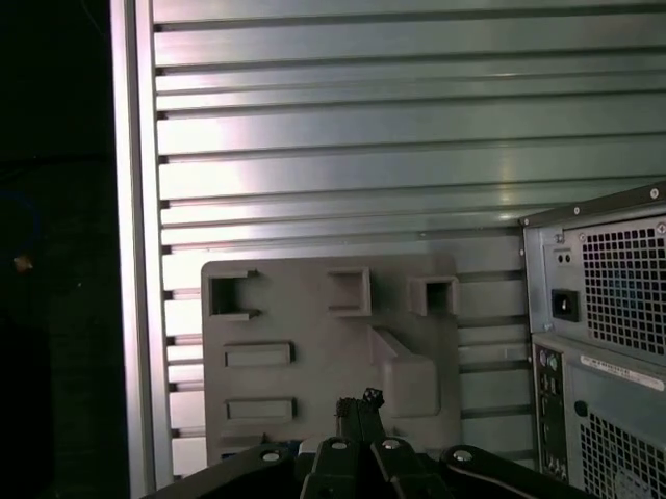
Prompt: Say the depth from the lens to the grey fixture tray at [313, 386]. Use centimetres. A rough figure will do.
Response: 35 cm

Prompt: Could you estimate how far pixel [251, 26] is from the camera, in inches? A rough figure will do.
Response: 14 in

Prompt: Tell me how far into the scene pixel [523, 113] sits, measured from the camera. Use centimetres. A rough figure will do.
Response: 37 cm

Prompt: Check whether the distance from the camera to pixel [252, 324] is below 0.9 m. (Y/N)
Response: Y

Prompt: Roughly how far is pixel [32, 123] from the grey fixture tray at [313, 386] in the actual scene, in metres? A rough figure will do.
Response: 1.26 m

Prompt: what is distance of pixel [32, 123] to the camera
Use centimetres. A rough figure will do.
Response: 115 cm

